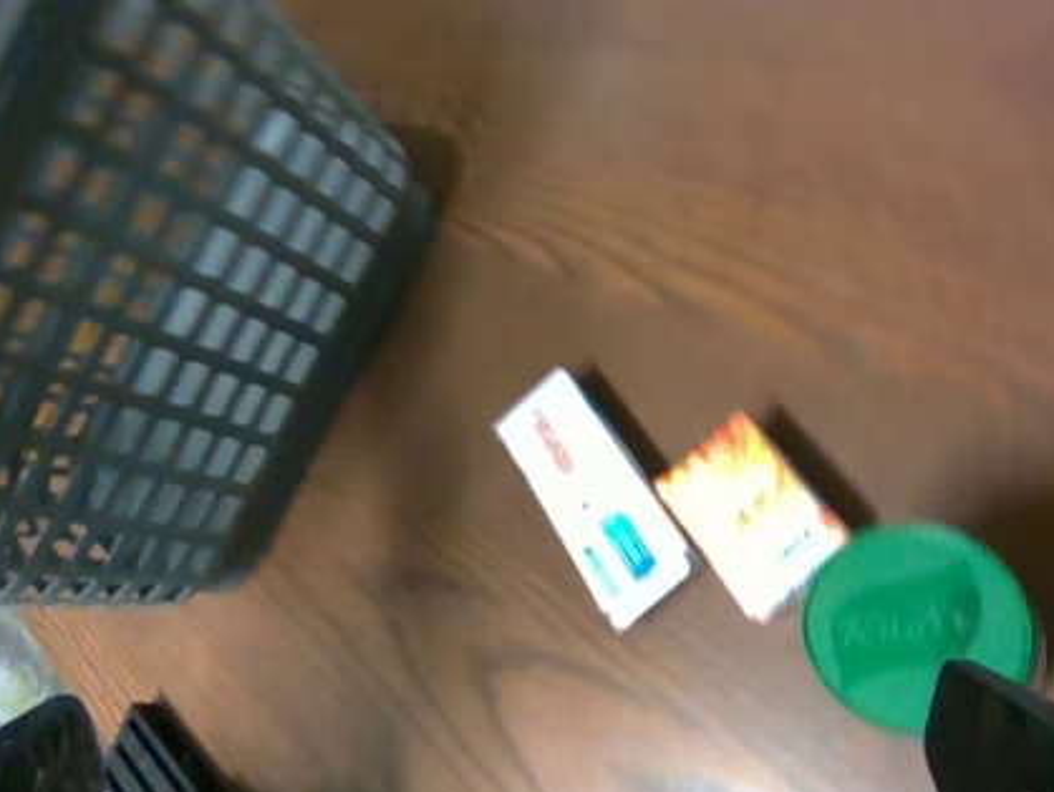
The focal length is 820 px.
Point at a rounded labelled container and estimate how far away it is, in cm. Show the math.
Position in the image: (914, 606)
Edge pixels: (814, 667), (1015, 578)
Size in pixels = √((1015 − 814)² + (667 − 578)²) = 220 px
True size ≈ 6.4 cm
Distance = focal length × true size ÷ size in pixels = 820 × 6.4 ÷ 220 = 23.9 cm
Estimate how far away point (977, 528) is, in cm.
31.9
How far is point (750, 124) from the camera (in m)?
0.425
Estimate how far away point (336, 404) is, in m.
0.541
